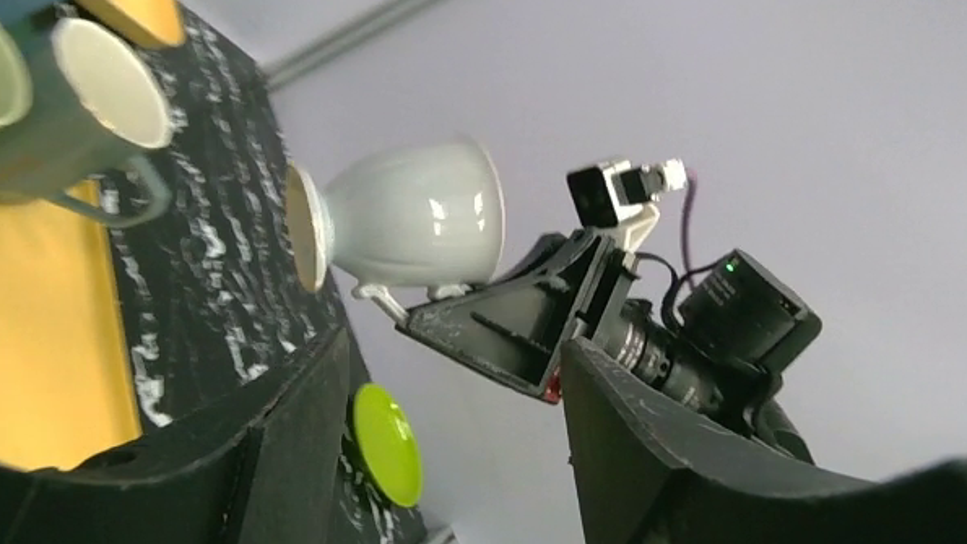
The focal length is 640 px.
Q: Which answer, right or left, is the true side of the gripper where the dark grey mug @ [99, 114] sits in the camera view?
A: Left.
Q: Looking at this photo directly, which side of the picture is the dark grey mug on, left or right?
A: Left.
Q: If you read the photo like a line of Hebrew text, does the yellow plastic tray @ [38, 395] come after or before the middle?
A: After.
